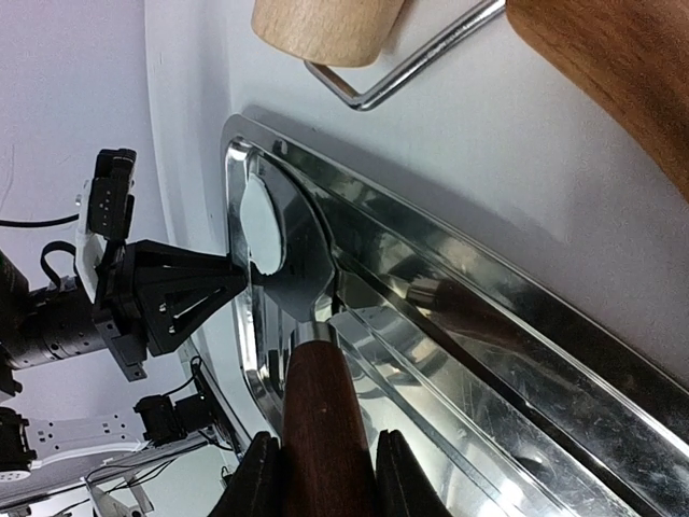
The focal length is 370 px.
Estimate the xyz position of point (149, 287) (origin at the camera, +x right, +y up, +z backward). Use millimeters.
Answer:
(-122, -18, -220)

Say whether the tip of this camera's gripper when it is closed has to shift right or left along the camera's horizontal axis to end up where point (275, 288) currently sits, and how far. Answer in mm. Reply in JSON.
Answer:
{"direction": "left", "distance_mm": 39}

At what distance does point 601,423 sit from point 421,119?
0.318ft

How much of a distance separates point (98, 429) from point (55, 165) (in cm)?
43.1

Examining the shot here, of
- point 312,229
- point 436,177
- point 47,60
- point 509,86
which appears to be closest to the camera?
point 509,86

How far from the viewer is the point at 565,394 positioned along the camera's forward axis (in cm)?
8.0

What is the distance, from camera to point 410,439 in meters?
0.144

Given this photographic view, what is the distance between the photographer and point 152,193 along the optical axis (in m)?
0.604

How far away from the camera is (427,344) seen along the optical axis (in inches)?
4.81

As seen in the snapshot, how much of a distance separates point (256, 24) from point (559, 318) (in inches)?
4.29

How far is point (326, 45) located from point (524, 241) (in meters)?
0.069

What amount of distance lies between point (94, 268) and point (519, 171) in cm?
24.0

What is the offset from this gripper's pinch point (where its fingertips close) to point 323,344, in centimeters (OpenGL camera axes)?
(-0.7, 2.2, -3.1)

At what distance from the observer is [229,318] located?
359 mm

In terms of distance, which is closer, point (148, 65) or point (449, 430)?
point (449, 430)

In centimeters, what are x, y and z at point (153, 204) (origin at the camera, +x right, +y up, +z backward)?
(-33.1, 10.0, -61.0)

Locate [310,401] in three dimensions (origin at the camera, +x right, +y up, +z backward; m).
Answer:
(-0.007, -0.040, -0.100)

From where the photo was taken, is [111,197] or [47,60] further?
[47,60]

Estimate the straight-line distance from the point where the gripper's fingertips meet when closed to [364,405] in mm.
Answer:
78

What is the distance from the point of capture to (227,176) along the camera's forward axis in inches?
9.01

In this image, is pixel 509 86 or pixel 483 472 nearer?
pixel 509 86

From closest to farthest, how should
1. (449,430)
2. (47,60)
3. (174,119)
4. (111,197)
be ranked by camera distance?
(449,430), (111,197), (174,119), (47,60)

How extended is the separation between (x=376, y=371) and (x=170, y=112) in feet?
1.268

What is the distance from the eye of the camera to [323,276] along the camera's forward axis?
168mm

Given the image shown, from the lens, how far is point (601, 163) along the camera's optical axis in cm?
6.2

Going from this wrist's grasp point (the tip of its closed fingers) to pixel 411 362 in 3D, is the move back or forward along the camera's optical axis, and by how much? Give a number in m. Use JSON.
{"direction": "forward", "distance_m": 0.038}

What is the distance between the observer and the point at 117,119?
52.7 cm
